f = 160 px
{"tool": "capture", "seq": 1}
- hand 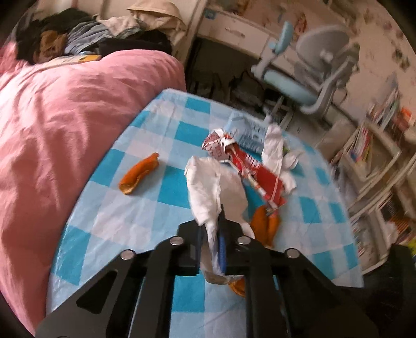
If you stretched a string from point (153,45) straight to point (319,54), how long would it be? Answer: 722 millimetres.
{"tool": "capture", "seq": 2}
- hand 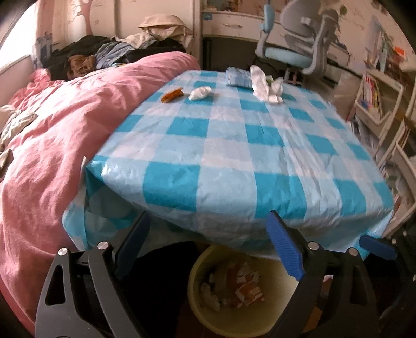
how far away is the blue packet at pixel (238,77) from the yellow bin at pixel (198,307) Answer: 506 millimetres.
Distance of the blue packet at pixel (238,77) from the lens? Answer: 358 millimetres.
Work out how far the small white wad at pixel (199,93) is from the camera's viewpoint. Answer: 303 millimetres.
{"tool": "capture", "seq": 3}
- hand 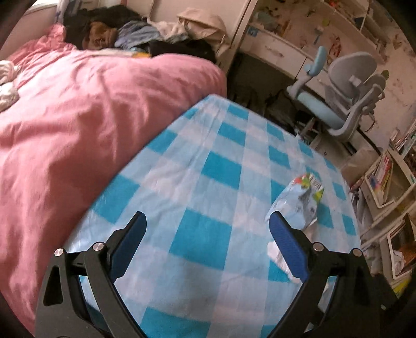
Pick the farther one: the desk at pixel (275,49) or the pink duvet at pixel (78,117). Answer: The desk.
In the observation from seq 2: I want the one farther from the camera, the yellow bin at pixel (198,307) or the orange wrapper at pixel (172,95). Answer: The orange wrapper.
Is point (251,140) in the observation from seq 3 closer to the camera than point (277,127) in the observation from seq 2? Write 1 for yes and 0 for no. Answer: 0
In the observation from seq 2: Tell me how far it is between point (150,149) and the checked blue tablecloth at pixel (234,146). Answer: 105 millimetres.
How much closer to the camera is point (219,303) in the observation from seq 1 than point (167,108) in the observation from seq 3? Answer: 159 millimetres.
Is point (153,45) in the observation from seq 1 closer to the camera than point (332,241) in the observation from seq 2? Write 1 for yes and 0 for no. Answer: 0
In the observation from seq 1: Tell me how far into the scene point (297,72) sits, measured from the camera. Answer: 555 millimetres.
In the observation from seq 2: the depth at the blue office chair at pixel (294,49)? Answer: 588 millimetres.
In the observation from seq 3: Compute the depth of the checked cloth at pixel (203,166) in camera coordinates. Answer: 222 millimetres.
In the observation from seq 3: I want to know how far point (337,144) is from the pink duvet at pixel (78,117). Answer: 1265 millimetres.
